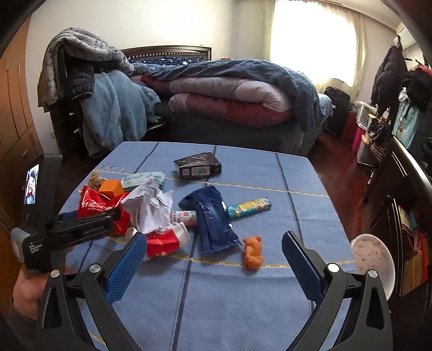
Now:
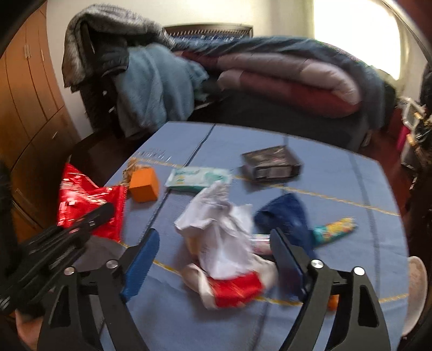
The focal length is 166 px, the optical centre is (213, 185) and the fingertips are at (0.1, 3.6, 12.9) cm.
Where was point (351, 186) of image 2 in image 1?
[272, 177]
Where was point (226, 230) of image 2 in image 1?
[152, 205]
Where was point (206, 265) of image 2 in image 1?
[139, 227]
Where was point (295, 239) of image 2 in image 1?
[211, 215]
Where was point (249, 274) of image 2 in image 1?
[167, 230]
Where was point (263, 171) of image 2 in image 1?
[187, 170]
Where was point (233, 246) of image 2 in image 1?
[158, 215]
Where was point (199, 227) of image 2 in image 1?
[134, 201]
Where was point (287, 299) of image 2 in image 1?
[205, 257]
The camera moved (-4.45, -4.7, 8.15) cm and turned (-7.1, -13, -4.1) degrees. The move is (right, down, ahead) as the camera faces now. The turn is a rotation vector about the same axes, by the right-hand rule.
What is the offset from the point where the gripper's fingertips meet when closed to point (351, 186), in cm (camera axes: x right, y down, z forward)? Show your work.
Match in image 1: (272, 177)
Lens distortion: too large to triangulate
Depth by eye: about 21.8 cm
Right of the camera: about 24.4 cm
Down from the camera: about 0.1 cm
From the fingertips = (right, down, depth) - fingertips = (24.4, 0.1, 21.8) - (0.1, 3.6, 12.9) = (24.3, -3.5, 8.9) cm
Would the fingertips close on that exact spot? no
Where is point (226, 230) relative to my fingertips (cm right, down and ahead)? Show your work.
Match in image 1: (152, 205)
Lens distortion: small
Without the rotation = (152, 205) rotated by (7.1, 13, 4.1) degrees = (192, 181)
Shift in y = 181 - 230 = -49 px
Pixels from centre = 181 - 185 = -4 px
Depth = (focal length * move down - pixels from centre * move ahead) / shift = (166 * (-4.7) - (-4) * 8.15) / (-49) = (-780.2 - (-32.6)) / (-49) = -747.6 / (-49) = 15.3 cm
Right of the camera: about 1.2 cm
Down from the camera: about 4.3 cm
From the fingertips = (right, down, depth) - fingertips = (1.2, 4.3, 15.3) - (0.1, 3.6, 12.9) = (1.1, 0.7, 2.4) cm
Would the fingertips close on that exact spot? no
